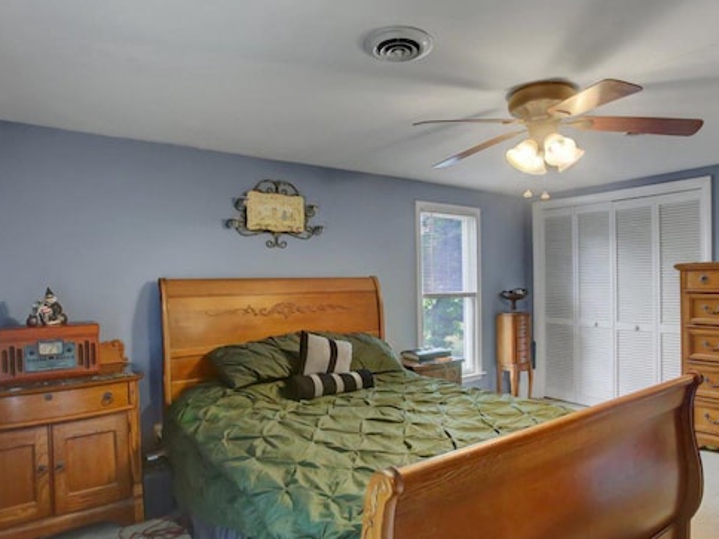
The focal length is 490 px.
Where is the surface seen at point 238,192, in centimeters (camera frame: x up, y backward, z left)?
(56, -360, 88)

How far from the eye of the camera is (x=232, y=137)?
3.17 m

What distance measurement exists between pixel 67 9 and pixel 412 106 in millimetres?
1562

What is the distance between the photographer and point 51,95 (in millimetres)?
2460

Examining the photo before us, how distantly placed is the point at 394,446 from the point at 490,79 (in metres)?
1.70

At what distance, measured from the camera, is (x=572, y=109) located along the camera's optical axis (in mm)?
2048

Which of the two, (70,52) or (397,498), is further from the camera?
(70,52)

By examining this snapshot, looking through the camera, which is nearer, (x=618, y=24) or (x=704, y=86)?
(x=618, y=24)

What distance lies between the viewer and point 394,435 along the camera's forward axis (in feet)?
7.04

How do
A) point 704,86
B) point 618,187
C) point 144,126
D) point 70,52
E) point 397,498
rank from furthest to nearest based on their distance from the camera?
point 618,187 → point 144,126 → point 704,86 → point 70,52 → point 397,498

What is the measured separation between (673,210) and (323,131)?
3.29 meters

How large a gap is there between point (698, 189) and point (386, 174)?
2672 millimetres

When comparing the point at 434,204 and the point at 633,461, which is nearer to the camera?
the point at 633,461

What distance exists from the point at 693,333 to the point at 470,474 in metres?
3.33

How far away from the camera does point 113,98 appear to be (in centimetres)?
251

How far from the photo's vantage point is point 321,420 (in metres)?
2.38

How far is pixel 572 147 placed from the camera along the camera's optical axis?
2277mm

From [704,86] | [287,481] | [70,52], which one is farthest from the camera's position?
[704,86]

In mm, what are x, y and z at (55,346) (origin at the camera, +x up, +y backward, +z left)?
(-421, -2672, 1645)

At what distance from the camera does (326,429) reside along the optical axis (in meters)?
2.25

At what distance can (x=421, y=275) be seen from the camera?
4.57m

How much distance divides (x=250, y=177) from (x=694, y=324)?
3.60 meters

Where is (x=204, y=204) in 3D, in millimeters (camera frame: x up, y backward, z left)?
(455, -3461, 1085)
